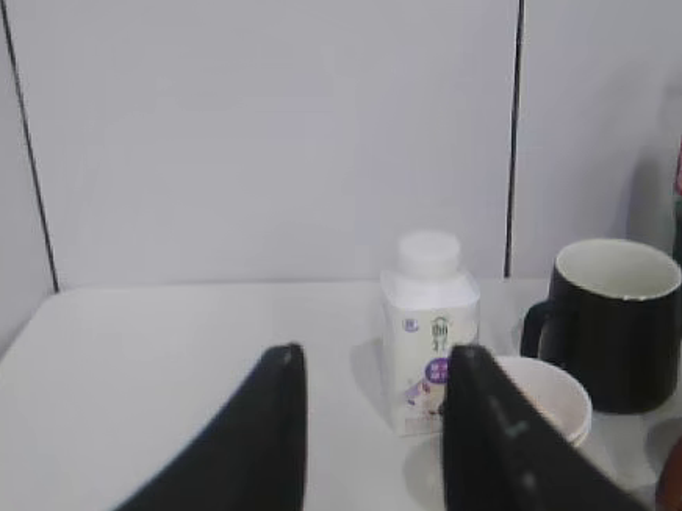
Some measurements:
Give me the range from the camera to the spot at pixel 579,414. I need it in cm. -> ~39.4cm
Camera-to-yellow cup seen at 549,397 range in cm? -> ~42.5cm
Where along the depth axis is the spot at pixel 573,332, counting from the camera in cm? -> ~50.7cm
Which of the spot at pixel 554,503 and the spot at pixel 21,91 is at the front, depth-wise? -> The spot at pixel 554,503
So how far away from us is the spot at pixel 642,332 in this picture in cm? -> ~49.0cm
